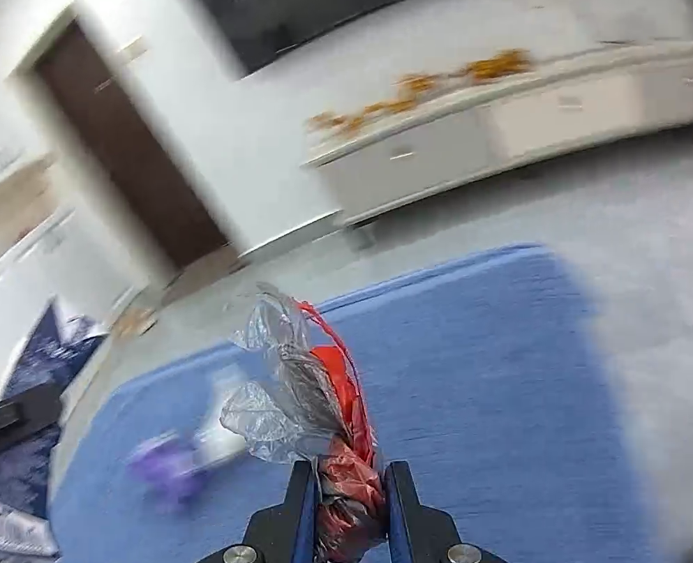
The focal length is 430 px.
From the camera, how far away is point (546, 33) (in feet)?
4.471

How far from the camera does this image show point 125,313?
2.580m

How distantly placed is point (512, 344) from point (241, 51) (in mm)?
1655

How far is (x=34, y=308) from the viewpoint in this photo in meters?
1.990

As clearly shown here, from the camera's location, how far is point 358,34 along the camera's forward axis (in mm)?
1485

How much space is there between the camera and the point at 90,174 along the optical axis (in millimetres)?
2519

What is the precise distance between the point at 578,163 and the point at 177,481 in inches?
68.81

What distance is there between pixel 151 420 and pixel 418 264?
110.2 centimetres

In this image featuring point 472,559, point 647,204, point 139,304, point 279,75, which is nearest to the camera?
point 472,559

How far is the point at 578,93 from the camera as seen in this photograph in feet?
4.110

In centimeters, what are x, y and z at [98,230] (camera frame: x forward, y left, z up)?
(258.8, 167.8, 42.0)

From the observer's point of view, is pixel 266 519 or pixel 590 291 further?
pixel 590 291

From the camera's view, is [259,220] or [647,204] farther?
[259,220]

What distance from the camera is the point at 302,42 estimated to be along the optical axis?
1.484 m

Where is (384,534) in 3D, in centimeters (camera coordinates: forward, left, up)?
(9.9, -1.0, -6.6)

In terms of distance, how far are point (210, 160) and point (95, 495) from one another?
1.730 m

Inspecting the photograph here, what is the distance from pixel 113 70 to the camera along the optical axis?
2177mm

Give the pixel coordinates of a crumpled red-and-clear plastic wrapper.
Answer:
(329, 430)
